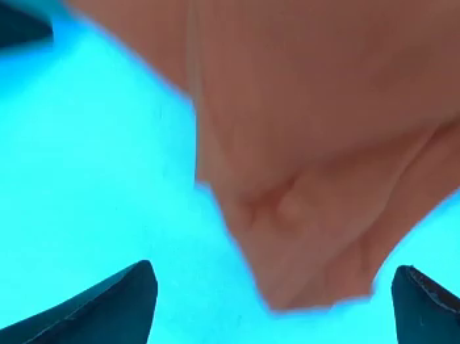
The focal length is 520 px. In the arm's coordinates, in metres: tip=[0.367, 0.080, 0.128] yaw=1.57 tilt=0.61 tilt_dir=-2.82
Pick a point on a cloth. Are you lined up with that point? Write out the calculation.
Cloth: at (334, 32)
Spot straight below the gripper: (328, 190)
Offset right in the image ≈ 0.001 m
Offset up in the image ≈ 0.070 m
Image right, in the arm's axes = (cos(yaw), sin(yaw)) = (cos(1.57), sin(1.57)) = (0.001, 1.000)
Image up, in the arm's axes = (-sin(yaw), cos(yaw)) = (-1.000, 0.001)
Move = offset right * image right + offset up * image up = 0.001 * (0.001, 1.000) + 0.070 * (-1.000, 0.001) = (-0.070, 0.001) m
New position = tip + move = (0.367, 0.080) + (-0.070, 0.001) = (0.297, 0.081) m
Length of the move = sqrt((-0.070)^2 + 0.001^2) = 0.070 m
Lined up (within 0.02 m)? 0.070 >= 0.02, so no
